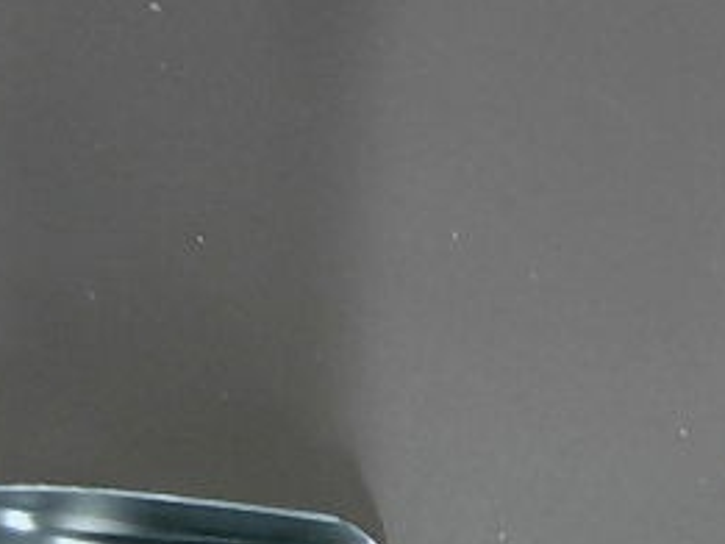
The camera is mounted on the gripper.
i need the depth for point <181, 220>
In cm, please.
Roughly 35.6 centimetres
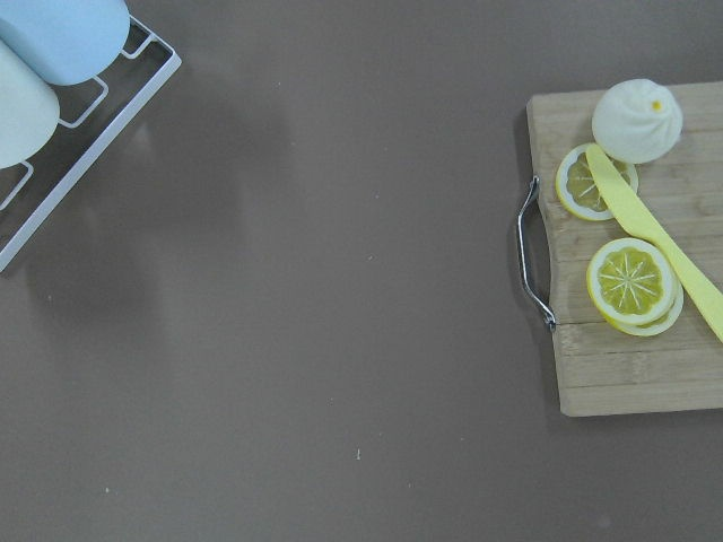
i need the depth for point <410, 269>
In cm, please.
Roughly 39.8 centimetres
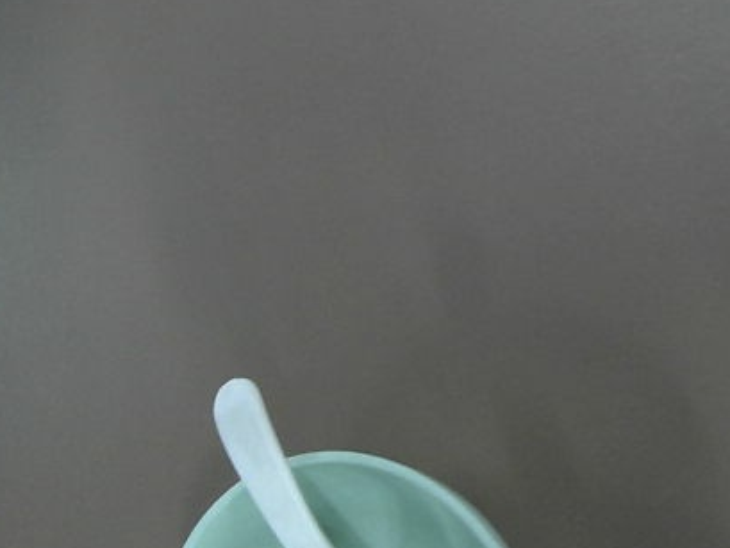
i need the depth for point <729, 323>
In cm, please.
Roughly 27.5 centimetres
